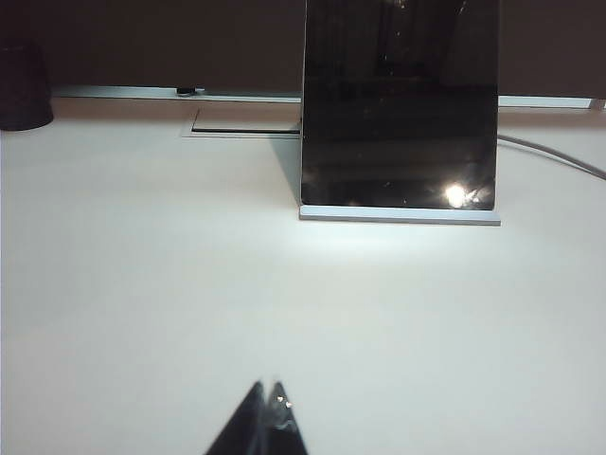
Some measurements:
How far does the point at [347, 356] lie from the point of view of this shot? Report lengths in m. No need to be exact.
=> Approximately 0.28 metres.
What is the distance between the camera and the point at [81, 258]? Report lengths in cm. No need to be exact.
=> That's 35 centimetres.
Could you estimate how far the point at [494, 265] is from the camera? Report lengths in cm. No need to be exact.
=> Approximately 37 centimetres.
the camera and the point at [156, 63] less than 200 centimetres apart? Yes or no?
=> yes
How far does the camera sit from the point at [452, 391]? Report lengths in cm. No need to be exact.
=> 26 centimetres or so.
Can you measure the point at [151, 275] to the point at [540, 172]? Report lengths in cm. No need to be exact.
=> I get 46 centimetres.
